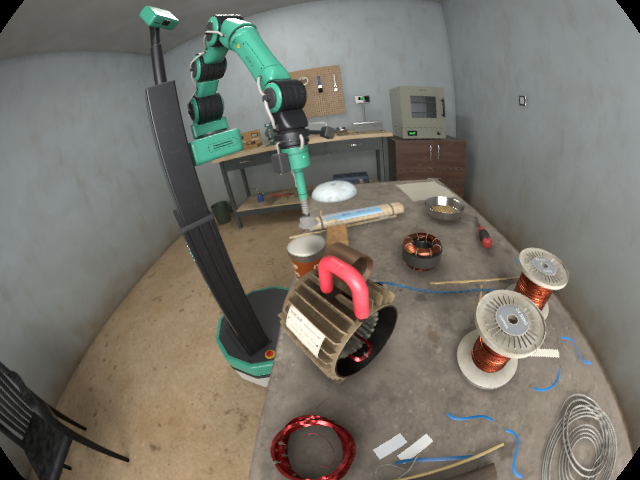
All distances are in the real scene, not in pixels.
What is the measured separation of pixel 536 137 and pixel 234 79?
3.231 m

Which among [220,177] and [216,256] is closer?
[216,256]

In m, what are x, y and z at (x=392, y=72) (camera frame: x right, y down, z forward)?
(0.863, -1.994, 2.131)

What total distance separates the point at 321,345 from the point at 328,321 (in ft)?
0.109

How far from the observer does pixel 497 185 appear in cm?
177.8

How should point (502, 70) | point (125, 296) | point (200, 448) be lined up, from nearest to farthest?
1. point (200, 448)
2. point (502, 70)
3. point (125, 296)

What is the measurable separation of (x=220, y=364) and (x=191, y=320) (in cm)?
51.7

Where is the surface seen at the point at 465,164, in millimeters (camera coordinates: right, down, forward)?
(1637, -849, 2127)

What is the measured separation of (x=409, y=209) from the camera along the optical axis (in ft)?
2.666

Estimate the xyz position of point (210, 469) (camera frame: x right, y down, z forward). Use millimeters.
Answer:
(-505, 1059, 586)

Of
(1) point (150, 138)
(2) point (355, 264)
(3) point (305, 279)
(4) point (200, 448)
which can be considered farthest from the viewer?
(1) point (150, 138)

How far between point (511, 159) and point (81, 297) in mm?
4071

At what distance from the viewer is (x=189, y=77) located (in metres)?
2.198

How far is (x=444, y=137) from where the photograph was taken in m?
2.039

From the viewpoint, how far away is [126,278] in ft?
5.976

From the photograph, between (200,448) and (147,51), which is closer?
(200,448)

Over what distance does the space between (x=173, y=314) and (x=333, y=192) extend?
1.589 m

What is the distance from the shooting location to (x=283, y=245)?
221.8 centimetres

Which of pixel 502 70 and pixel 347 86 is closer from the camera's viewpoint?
pixel 502 70

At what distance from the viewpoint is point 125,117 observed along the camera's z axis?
1706mm

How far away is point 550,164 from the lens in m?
0.999

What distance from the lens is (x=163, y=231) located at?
250.4 centimetres

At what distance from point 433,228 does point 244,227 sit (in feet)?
7.964
